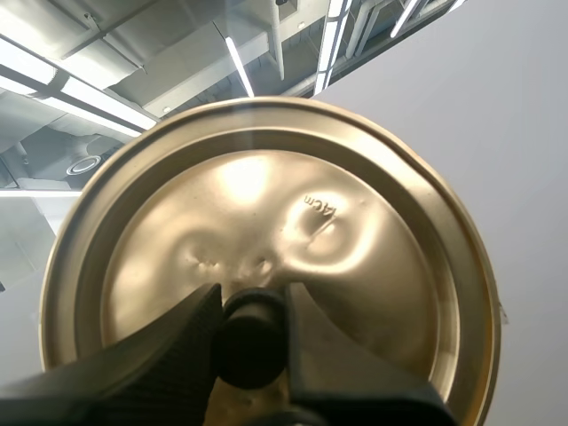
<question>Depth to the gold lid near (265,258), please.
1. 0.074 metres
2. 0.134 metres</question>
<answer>2</answer>
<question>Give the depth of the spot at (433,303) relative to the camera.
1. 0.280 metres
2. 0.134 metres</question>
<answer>2</answer>
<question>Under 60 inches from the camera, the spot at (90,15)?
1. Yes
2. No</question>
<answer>2</answer>
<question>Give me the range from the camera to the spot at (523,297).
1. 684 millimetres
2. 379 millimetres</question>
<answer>2</answer>
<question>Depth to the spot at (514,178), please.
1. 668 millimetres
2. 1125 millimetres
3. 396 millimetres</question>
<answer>3</answer>
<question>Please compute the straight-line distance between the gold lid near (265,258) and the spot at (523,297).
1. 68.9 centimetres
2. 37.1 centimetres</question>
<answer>2</answer>
